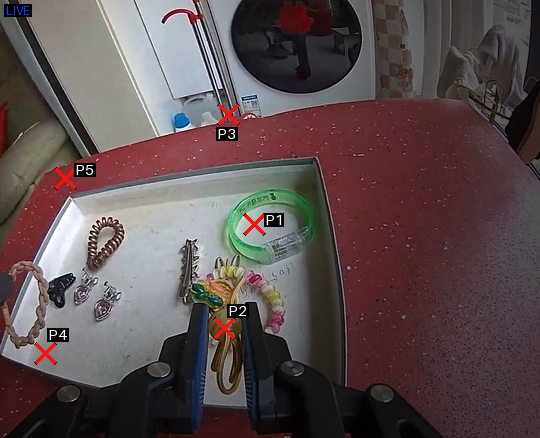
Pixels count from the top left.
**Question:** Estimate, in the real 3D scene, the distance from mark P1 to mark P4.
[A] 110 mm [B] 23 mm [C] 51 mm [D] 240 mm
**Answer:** D

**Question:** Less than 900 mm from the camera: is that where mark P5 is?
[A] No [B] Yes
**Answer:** B

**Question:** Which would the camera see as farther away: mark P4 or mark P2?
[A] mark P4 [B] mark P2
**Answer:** A

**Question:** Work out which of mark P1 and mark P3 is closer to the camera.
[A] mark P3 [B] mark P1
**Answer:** B

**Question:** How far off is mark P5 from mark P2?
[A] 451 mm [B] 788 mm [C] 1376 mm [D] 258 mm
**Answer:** A

